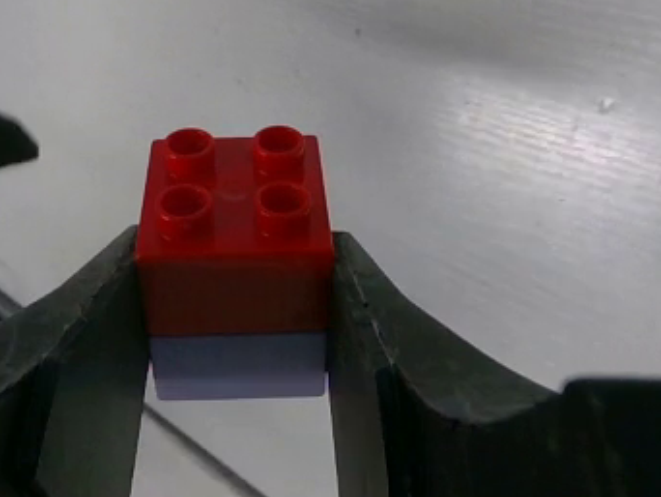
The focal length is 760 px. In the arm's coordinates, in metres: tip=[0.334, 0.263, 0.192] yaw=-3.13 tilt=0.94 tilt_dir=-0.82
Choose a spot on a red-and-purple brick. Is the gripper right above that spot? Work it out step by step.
Red-and-purple brick: at (236, 213)
Spot straight below the gripper: (585, 121)
Error right in the image ≈ 0.010 m (as if seen from straight overhead; perspective puts the point's pixel left of the landing spot)
Error up in the image ≈ 0.011 m (as if seen from straight overhead; perspective puts the point's pixel below the landing spot)
Image right, in the arm's axes = (cos(yaw), sin(yaw)) = (cos(-3.13), sin(-3.13)) = (-1.000, -0.012)
Image up, in the arm's axes = (-sin(yaw), cos(yaw)) = (0.012, -1.000)
Move = error right × image right + error up × image up = 0.010 × (-1.000, -0.012) + 0.011 × (0.012, -1.000) = (-0.010, -0.011) m
Goal = tip + move = (0.334, 0.263) + (-0.010, -0.011) = (0.324, 0.252) m
Length of the move = √((-0.010)² + (-0.011)²) = 0.015 m
Lined up (within 0.02 m)? 0.015 < 0.02, so yes
